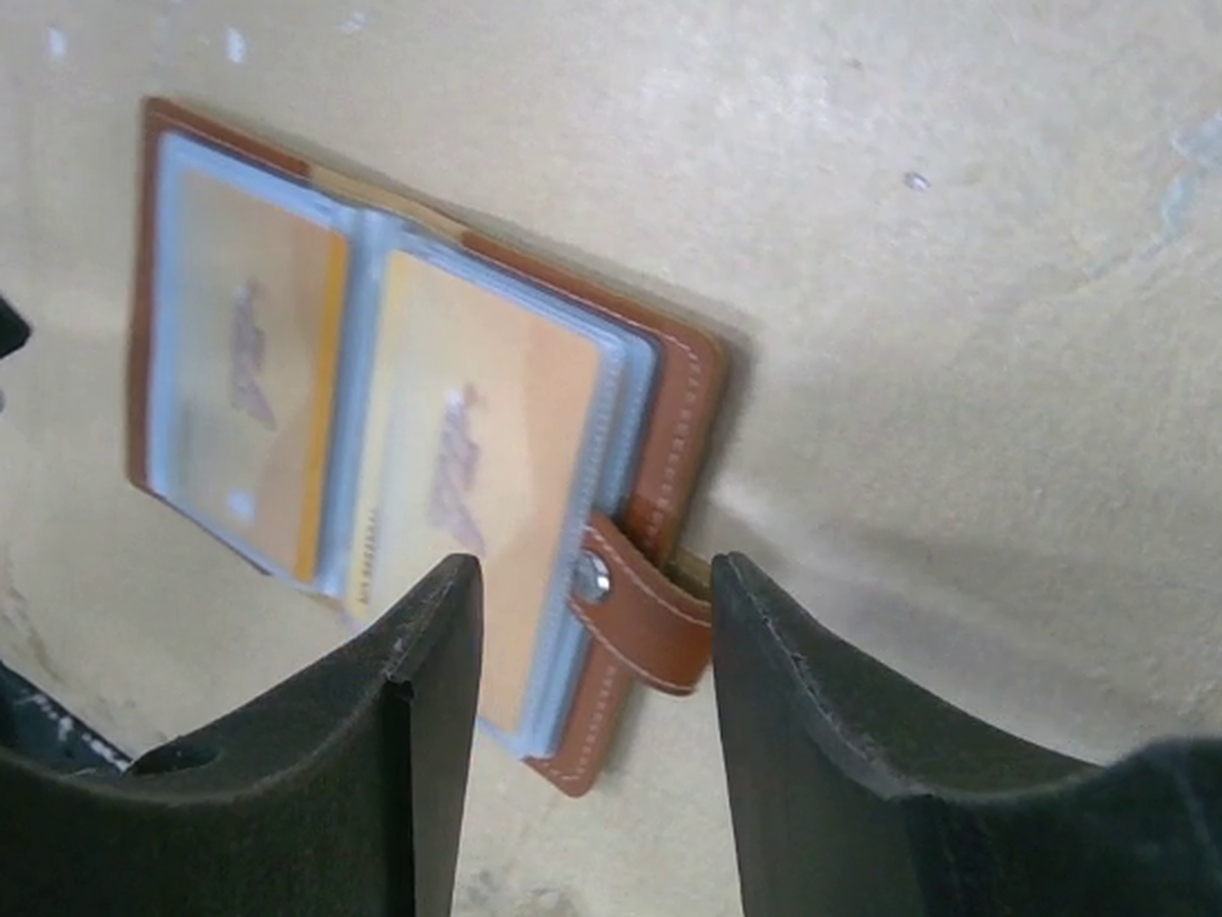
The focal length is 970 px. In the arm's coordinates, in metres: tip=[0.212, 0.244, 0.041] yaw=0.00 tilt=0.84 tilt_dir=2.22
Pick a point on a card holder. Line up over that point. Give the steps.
Card holder: at (643, 614)
Where the gripper would land: (676, 529)
Error right in the image ≈ -0.003 m
Error up in the image ≈ -0.015 m
Image right, in the arm's axes = (cos(yaw), sin(yaw)) = (cos(0.00), sin(0.00)) = (1.000, 0.000)
Image up, in the arm's axes = (-sin(yaw), cos(yaw)) = (0.000, 1.000)
Move = error right × image right + error up × image up = -0.003 × (1.000, 0.000) + (-0.015) × (0.000, 1.000) = (-0.003, -0.015) m
Target = tip + move = (0.212, 0.244) + (-0.003, -0.015) = (0.209, 0.229) m
Distance to move = √((-0.003)² + (-0.015)²) = 0.015 m
Lined up already (within 0.02 m)? 0.015 < 0.02, so yes
